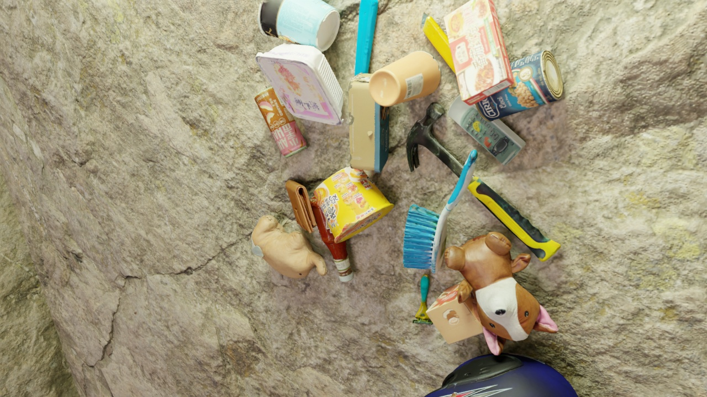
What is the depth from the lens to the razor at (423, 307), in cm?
105.0
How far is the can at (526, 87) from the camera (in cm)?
75.2
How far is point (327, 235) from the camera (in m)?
1.089
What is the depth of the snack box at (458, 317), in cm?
95.5
